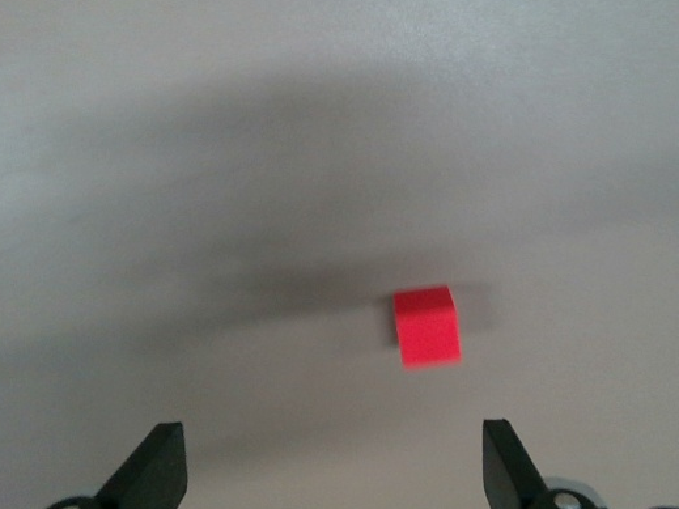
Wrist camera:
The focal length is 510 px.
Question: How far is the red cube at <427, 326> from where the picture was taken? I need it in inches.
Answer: 11.7 in

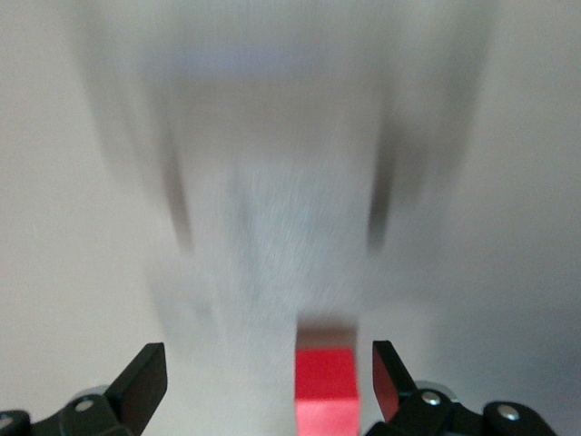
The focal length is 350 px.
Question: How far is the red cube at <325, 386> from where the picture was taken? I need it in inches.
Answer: 7.7 in

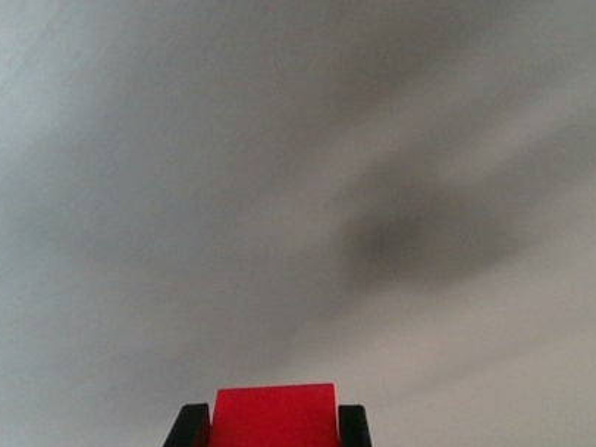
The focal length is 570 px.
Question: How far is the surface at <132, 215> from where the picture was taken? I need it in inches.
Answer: 7.8 in

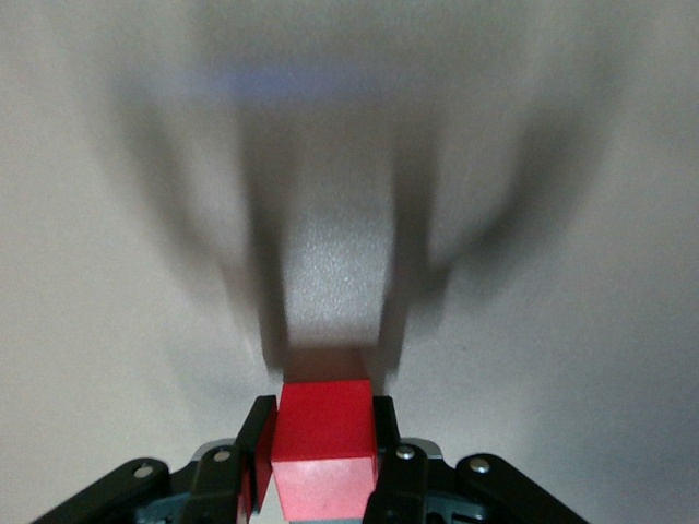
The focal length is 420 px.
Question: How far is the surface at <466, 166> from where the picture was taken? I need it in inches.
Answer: 4.8 in

